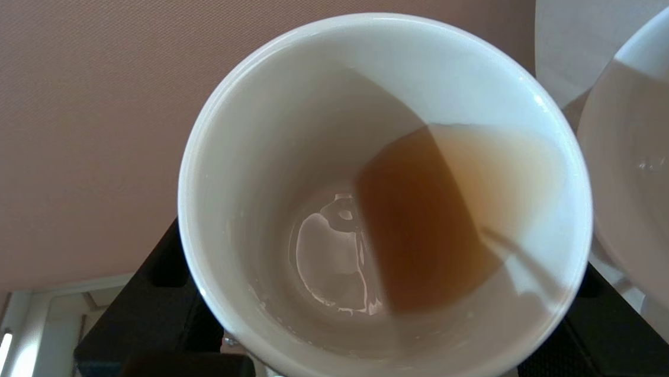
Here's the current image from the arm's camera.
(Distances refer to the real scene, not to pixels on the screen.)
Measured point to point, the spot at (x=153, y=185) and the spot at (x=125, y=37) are 14 cm apart.
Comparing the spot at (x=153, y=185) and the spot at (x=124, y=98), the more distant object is the spot at (x=153, y=185).
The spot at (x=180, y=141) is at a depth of 33 cm.
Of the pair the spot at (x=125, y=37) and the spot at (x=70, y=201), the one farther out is the spot at (x=70, y=201).
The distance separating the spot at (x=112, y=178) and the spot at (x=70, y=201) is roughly 4 cm.
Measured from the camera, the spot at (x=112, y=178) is 33 cm away.
